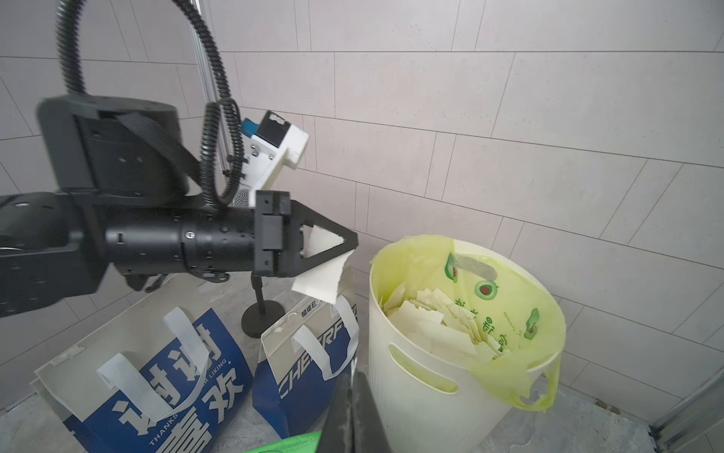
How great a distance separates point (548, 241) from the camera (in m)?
0.493

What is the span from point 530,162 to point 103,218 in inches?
23.03

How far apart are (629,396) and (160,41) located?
1.296 meters

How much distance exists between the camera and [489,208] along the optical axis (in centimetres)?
51.6

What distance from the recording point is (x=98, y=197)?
0.183 meters

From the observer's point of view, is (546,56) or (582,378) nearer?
(546,56)

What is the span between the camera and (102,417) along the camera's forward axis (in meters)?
0.315

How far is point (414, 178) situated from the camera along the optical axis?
560mm

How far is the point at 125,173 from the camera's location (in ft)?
0.592

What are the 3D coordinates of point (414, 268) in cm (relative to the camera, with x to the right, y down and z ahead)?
(12.5, 5.2, 49.6)

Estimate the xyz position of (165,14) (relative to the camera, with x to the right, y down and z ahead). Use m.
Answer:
(-0.451, -0.512, 0.618)

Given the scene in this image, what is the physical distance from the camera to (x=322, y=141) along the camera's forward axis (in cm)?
63.4

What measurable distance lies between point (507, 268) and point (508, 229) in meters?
0.122

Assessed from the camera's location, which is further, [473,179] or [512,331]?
[473,179]

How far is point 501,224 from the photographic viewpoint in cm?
51.9

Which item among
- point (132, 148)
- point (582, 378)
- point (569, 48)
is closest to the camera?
point (132, 148)

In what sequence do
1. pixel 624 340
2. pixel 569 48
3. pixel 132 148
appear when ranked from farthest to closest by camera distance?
pixel 624 340, pixel 569 48, pixel 132 148

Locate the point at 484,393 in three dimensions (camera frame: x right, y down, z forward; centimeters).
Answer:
(15.1, 16.1, 28.6)

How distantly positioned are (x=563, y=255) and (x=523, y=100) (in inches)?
11.08

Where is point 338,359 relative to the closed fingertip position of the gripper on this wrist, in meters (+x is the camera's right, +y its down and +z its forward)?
(-0.024, 0.160, 0.386)

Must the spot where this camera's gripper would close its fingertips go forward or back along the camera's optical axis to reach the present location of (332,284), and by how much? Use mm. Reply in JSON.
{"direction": "forward", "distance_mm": 159}

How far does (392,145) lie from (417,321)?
0.344 m

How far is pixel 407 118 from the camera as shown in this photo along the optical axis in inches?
20.29

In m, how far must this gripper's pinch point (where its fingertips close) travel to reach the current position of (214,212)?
0.185

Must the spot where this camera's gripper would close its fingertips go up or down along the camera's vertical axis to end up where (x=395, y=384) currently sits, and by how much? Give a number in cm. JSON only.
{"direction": "down", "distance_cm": 13.2}

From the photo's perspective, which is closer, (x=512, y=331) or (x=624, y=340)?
(x=512, y=331)

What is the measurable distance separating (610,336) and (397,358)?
19.47 inches
